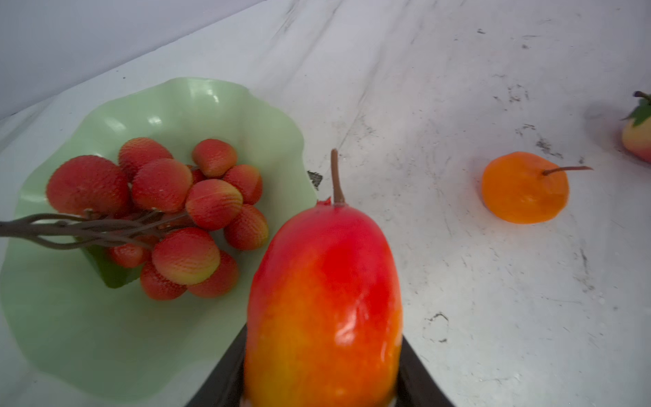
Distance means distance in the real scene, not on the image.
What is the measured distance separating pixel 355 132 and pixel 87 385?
27.6 centimetres

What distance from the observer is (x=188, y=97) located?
8.34 inches

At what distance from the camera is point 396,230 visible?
225 millimetres

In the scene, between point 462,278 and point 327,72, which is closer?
point 462,278

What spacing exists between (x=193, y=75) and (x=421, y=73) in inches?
11.43

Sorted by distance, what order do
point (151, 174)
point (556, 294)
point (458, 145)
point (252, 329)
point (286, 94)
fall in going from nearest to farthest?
point (252, 329) < point (151, 174) < point (556, 294) < point (458, 145) < point (286, 94)

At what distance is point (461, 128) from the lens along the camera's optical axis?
0.263 meters

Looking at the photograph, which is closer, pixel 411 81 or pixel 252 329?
pixel 252 329

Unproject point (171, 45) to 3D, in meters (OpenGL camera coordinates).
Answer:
(-0.214, 0.206, -0.314)

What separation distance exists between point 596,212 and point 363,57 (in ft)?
0.944

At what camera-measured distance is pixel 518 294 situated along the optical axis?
20.5 cm

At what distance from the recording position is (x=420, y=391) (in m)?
0.058

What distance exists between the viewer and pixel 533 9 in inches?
12.78

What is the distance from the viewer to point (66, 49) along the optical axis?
0.951ft

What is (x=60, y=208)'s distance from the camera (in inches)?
5.40

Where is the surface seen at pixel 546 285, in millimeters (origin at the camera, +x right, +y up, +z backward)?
(190, -66, -207)

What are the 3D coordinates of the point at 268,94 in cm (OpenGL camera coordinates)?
(-7.1, 12.5, -28.3)

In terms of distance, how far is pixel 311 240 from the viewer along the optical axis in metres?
0.066

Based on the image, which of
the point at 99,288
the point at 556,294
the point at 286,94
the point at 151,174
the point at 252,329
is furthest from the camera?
the point at 286,94

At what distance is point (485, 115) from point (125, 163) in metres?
0.354

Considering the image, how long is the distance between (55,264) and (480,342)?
1.103 ft

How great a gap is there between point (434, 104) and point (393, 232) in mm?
156

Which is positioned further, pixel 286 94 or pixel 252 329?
pixel 286 94
